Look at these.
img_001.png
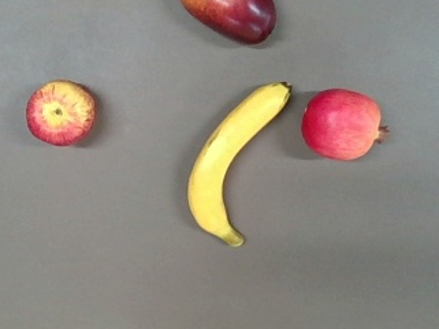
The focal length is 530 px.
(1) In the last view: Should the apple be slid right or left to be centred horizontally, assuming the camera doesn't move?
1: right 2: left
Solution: 1
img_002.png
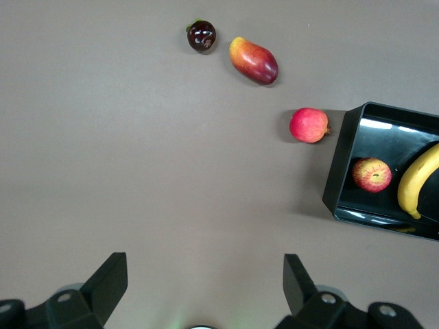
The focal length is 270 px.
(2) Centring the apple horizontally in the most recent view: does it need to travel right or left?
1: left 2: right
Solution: 1
